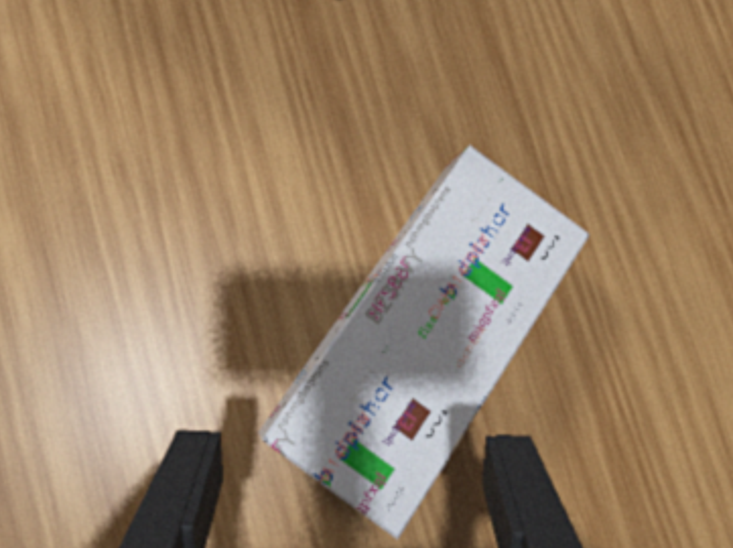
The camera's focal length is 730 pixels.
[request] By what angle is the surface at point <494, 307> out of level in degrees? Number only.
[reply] 0
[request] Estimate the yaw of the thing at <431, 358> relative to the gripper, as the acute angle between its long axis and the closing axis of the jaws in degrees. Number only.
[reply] 55
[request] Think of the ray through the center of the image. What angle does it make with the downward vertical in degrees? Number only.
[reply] 13
